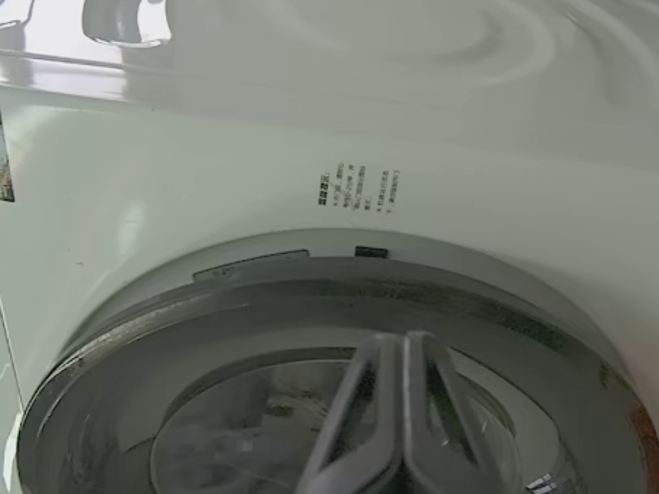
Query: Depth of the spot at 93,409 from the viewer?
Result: 19.1 inches
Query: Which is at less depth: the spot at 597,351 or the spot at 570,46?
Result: The spot at 597,351
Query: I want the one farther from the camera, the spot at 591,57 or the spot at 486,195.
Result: The spot at 591,57
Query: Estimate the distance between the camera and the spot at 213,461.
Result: 22.4 inches
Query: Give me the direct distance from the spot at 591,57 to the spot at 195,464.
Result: 17.3 inches
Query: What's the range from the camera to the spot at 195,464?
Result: 22.5 inches
